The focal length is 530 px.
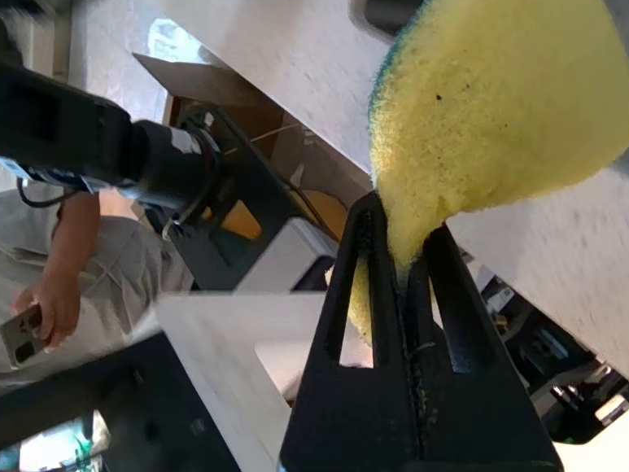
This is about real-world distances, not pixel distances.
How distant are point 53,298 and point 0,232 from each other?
10.20 inches

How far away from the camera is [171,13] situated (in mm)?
642

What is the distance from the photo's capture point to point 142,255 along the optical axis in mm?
1237

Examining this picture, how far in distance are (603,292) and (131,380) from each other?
270mm

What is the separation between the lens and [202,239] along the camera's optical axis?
626mm

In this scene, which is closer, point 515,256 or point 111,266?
point 515,256

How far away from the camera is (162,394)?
253 mm

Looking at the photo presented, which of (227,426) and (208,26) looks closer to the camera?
(227,426)

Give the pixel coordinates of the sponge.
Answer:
(504,93)

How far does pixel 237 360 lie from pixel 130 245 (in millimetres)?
1019

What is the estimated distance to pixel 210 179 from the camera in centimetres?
60.3

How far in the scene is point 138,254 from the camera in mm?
1233

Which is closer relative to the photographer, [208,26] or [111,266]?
[208,26]

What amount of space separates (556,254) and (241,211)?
355 millimetres

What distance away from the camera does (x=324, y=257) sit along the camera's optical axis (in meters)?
0.51

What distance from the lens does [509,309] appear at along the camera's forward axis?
1063 mm

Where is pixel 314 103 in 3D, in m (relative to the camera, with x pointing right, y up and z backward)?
(0.000, 0.121, -0.482)

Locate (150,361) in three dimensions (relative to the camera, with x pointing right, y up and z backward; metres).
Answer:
(-0.079, -0.061, -0.262)
